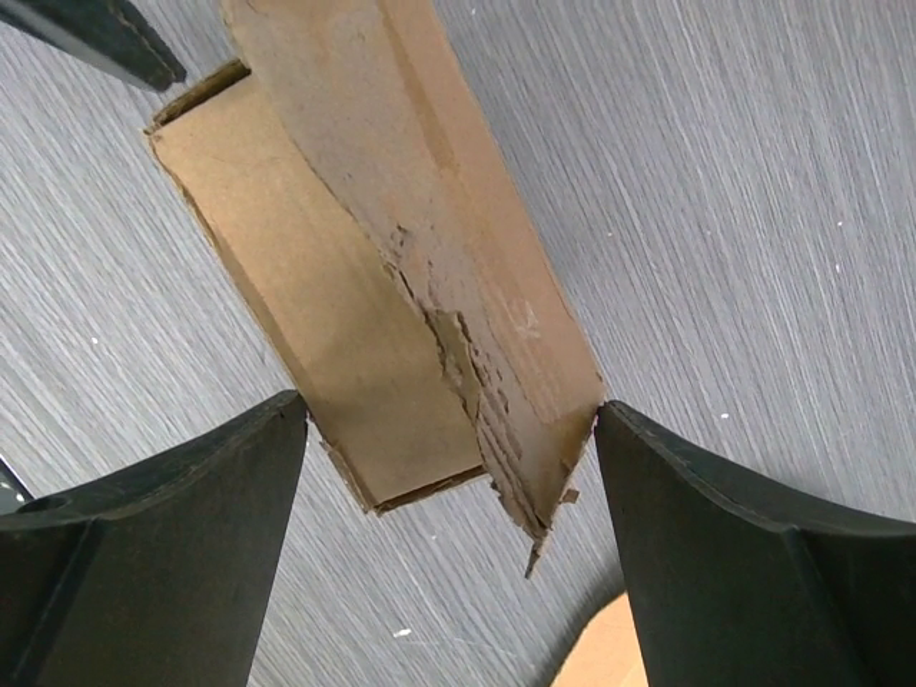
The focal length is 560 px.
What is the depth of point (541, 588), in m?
0.285
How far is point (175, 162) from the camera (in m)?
0.123
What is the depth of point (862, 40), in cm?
25.1
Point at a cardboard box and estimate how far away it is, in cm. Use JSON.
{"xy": [341, 175], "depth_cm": 9.1}
